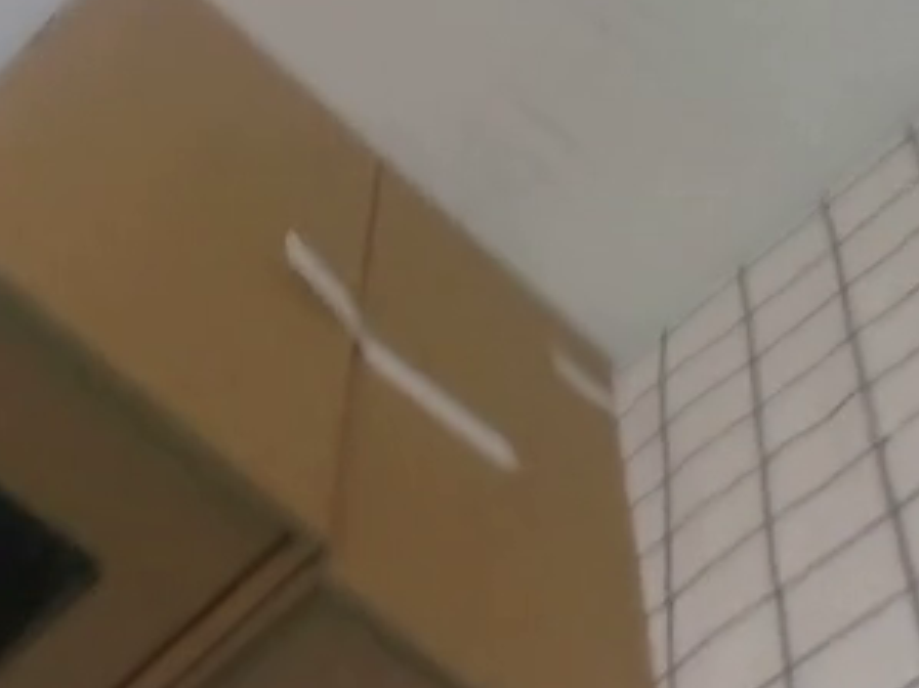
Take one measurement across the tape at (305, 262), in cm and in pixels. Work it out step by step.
Physical span ~ 10.5 cm
Edges: (287, 256), (509, 472)
Apparent span = sqrt((509 - 287)**2 + (472 - 256)**2) = 310 px
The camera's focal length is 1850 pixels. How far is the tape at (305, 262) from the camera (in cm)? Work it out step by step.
Distance = focal length * physical span / apparent span = 1850 * 10.5 / 310 = 62.7 cm
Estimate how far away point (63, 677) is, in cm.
49.3
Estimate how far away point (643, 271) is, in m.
0.787
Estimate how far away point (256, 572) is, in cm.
47.2
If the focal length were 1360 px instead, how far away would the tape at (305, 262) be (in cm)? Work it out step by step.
Distance = focal length * physical span / apparent span = 1360 * 10.5 / 310 = 46.1 cm
